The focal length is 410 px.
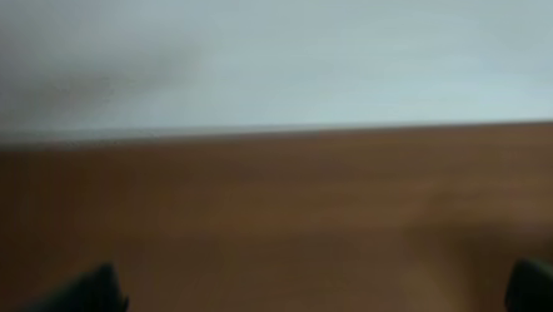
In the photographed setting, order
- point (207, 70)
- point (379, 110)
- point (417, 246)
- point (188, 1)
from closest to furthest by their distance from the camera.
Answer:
point (188, 1), point (207, 70), point (417, 246), point (379, 110)

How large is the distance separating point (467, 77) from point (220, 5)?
0.30 m

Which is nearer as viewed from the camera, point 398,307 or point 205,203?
point 398,307

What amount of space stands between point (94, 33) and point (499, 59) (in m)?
0.44

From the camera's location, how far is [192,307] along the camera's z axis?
0.51 m

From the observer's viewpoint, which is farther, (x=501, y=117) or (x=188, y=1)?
(x=501, y=117)

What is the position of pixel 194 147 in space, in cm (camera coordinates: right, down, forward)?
(-11.9, -1.4, 61.8)

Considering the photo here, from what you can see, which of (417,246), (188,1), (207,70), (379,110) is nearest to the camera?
(188,1)

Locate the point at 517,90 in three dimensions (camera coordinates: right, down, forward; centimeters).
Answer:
(31.6, -8.5, 49.8)

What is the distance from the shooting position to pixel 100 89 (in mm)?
507

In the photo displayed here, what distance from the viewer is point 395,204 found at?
1.761 ft

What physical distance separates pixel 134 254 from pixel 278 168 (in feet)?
0.71

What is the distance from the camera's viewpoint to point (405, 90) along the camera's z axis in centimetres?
50.1

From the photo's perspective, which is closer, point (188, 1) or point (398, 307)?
point (188, 1)

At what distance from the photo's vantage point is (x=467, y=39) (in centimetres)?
41.7

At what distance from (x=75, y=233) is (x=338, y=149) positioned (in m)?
0.37

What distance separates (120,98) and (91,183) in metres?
0.16

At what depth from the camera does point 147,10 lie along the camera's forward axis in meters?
0.40

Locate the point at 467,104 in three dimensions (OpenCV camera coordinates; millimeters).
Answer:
(261, -70, 529)

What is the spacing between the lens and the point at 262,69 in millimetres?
469

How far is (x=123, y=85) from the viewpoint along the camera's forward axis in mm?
501

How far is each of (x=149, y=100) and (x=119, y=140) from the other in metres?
0.12

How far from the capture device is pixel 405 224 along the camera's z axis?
0.52 meters
